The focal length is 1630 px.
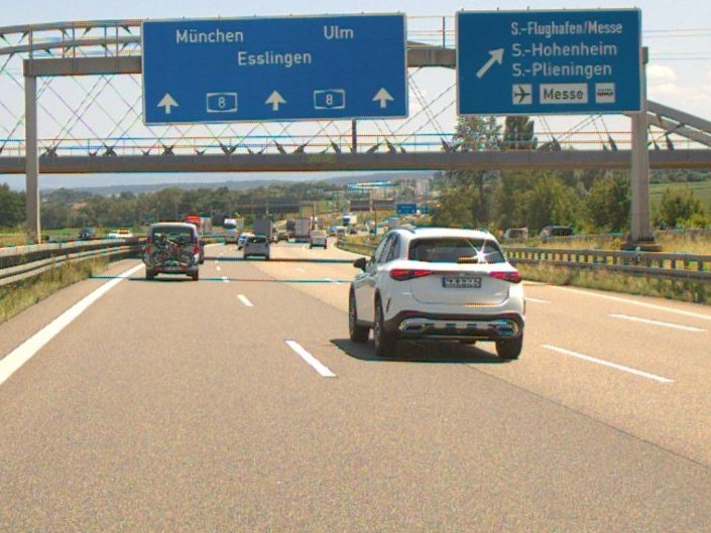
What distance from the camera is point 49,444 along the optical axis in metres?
12.0

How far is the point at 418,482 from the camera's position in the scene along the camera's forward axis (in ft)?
34.8

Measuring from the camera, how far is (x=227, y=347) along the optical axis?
2329cm

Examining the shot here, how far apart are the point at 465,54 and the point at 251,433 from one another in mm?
45479

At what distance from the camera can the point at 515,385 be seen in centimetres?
1793

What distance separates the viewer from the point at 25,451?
457 inches

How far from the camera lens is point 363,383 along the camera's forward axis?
58.5ft

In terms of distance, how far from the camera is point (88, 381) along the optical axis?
56.7ft

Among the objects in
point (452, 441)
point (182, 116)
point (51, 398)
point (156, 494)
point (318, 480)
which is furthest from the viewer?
point (182, 116)

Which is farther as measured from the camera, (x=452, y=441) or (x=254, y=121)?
(x=254, y=121)

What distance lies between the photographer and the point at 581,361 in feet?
70.5

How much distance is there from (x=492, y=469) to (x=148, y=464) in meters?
2.37

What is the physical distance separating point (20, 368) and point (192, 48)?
38.6 m

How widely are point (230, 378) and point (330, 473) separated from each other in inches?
281

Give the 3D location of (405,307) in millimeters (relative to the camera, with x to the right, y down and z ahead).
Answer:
(600, 474, 19698)

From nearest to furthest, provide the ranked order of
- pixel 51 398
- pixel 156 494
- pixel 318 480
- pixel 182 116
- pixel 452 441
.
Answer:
pixel 156 494 < pixel 318 480 < pixel 452 441 < pixel 51 398 < pixel 182 116

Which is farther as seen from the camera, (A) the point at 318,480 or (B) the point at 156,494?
(A) the point at 318,480

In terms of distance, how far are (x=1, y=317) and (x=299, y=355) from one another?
8.98 meters

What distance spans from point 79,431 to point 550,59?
4641 centimetres

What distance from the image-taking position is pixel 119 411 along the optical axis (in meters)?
14.3

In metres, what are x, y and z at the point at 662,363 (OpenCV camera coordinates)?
(3.93, 1.18, 21.45)

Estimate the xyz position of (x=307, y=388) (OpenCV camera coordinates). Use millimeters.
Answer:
(-509, 1208, 16955)

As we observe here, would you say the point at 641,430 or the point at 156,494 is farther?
the point at 641,430
